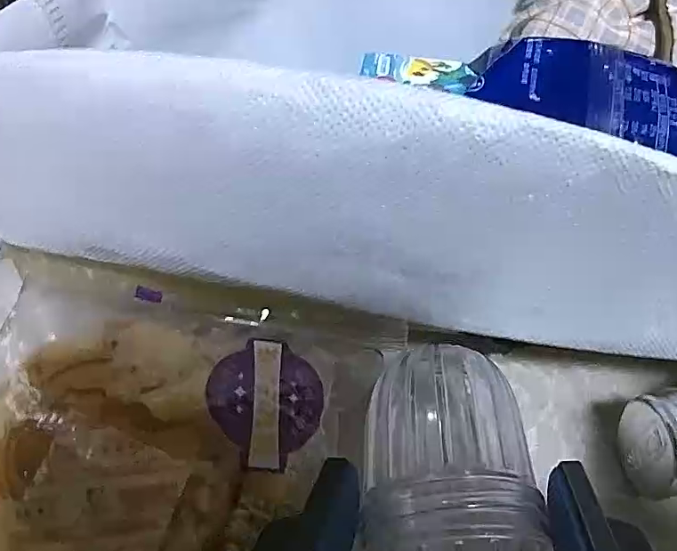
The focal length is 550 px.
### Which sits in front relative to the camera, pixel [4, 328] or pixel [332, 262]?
The closer one is pixel [332, 262].

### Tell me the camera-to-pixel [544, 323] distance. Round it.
13 centimeters or so.

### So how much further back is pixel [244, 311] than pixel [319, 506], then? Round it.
Just about 5 centimeters.

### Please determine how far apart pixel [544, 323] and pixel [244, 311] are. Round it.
That's roughly 8 centimeters.

